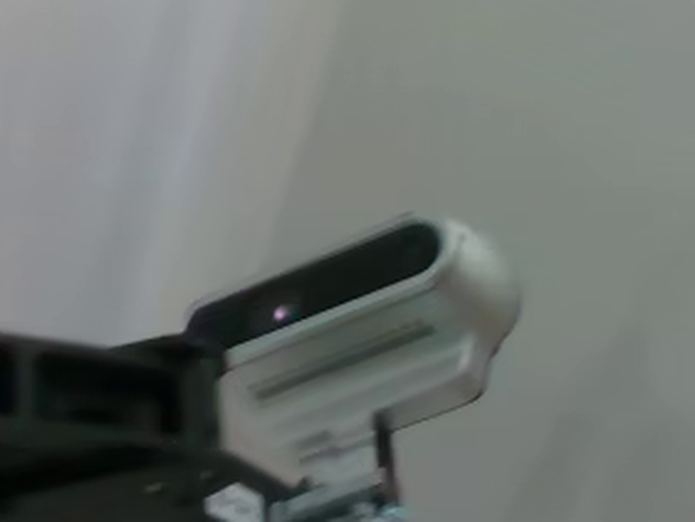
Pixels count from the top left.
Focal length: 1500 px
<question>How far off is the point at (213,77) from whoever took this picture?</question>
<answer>Around 4.2 feet</answer>
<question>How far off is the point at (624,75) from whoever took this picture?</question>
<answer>Around 5.2 feet</answer>
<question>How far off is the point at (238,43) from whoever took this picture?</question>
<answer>Around 4.3 feet</answer>
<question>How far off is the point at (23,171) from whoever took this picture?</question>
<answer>Around 3.2 feet</answer>
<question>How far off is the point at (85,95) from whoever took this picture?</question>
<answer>Around 3.4 feet</answer>
